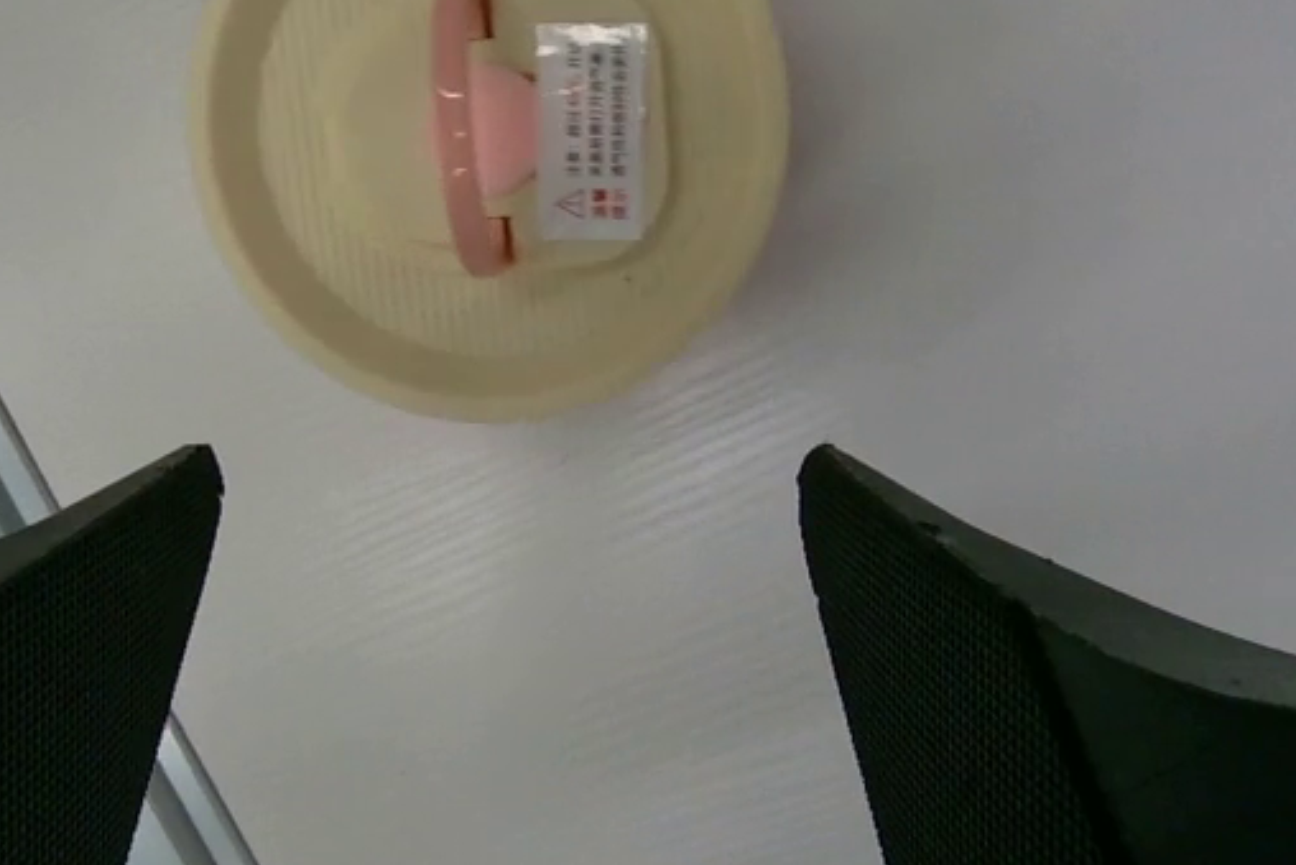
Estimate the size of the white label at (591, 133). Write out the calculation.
True size: about 3.9 cm
Edge pixels: (591, 24), (591, 238)
Size in pixels = 238 - 24 = 214 px
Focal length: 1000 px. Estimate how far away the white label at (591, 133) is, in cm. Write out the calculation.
Distance = focal length * true size / size in pixels = 1000 * 3.9 / 214 = 18.2 cm
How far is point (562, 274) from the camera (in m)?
0.198
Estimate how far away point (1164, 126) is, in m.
0.238
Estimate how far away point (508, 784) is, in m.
0.294
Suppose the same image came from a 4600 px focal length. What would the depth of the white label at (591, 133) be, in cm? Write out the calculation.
Distance = focal length * true size / size in pixels = 4600 * 3.9 / 214 = 83.8 cm
